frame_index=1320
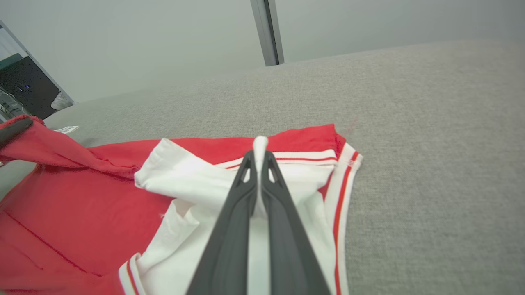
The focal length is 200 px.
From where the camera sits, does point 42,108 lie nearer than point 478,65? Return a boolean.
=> false
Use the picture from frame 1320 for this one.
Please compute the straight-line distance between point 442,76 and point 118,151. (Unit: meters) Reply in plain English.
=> They're about 0.383 m apart.
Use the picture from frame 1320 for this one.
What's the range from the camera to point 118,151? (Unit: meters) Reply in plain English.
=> About 0.227 m from the camera.
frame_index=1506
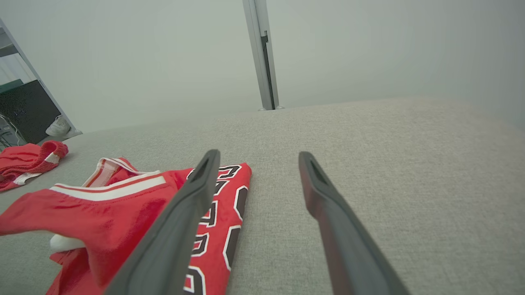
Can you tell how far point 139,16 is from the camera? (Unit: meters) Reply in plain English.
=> I'd estimate 0.638 m.
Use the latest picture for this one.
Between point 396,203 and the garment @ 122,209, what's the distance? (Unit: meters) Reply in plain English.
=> Looks like 0.262 m.
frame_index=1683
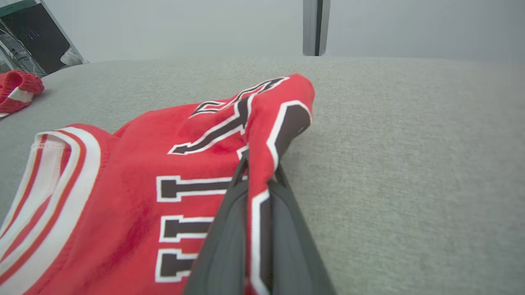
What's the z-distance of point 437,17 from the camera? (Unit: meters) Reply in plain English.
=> Roughly 0.414 m from the viewpoint.
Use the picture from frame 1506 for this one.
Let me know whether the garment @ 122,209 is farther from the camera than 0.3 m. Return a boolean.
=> false
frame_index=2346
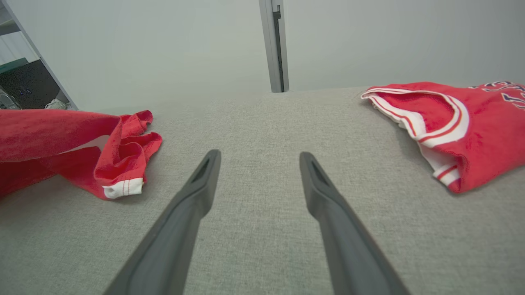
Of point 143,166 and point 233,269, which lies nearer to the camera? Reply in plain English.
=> It looks like point 233,269 is nearer.
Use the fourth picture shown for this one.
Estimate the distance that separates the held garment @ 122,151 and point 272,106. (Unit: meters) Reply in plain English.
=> It comes to 0.233 m.
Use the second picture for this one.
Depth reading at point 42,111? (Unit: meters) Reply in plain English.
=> Its depth is about 1.595 m.
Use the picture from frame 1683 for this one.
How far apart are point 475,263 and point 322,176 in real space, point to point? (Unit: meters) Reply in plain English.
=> They're about 0.088 m apart.
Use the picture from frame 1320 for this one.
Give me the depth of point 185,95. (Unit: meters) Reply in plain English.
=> Around 0.341 m.
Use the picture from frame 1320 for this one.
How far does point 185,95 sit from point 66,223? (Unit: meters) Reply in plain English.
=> They're about 0.232 m apart.
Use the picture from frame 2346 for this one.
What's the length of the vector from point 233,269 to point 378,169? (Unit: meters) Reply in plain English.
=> I get 0.164 m.
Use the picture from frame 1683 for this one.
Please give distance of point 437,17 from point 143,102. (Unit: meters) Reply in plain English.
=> I get 0.603 m.
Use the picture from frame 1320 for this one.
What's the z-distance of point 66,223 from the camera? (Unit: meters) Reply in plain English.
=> Somewhere near 0.188 m.
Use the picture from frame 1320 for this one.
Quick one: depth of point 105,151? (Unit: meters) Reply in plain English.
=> Somewhere near 0.233 m.
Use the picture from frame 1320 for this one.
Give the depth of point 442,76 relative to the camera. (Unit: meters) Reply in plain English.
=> 0.220 m.
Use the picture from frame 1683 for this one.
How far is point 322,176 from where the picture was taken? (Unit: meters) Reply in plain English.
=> Maybe 0.138 m.
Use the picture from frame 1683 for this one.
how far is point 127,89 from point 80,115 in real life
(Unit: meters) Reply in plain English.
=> The distance is about 0.067 m.
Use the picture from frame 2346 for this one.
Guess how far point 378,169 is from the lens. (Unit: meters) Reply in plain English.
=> 0.198 m, roughly.
